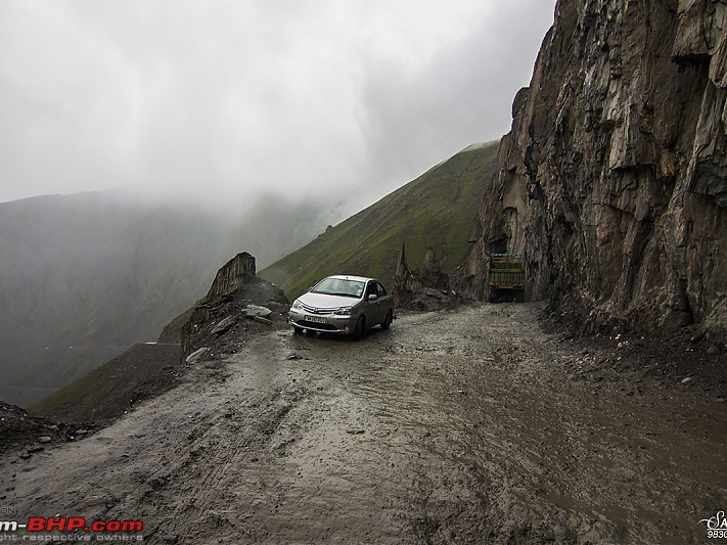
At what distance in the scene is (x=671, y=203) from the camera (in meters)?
11.0

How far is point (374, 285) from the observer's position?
55.4 ft

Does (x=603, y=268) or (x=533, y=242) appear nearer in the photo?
(x=603, y=268)

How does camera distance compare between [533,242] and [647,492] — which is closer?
[647,492]

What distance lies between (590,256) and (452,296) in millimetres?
17878

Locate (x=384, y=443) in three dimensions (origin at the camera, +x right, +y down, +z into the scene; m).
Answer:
(0.31, 2.49, 6.49)

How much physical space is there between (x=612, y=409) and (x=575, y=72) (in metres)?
15.6

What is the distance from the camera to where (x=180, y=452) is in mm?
5975

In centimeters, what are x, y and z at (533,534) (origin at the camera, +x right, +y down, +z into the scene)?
(164, 253, 431)

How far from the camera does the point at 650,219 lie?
12169mm

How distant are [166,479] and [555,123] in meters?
20.5

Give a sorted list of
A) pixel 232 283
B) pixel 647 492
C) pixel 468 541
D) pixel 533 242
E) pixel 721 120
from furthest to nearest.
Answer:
pixel 533 242 → pixel 232 283 → pixel 721 120 → pixel 647 492 → pixel 468 541

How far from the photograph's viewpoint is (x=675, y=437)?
6566mm

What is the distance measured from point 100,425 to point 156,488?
110 inches

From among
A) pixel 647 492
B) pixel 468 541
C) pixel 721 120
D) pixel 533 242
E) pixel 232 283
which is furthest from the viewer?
pixel 533 242

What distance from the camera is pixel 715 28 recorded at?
31.4 feet

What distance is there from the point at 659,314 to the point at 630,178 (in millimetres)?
4466

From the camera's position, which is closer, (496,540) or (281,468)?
(496,540)

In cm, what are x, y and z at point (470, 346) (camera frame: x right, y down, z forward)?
(360, 248, 1498)

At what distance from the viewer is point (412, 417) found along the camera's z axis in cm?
765

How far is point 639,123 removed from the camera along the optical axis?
40.3 ft

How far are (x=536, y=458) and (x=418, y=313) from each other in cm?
2062

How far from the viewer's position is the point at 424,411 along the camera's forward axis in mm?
8005
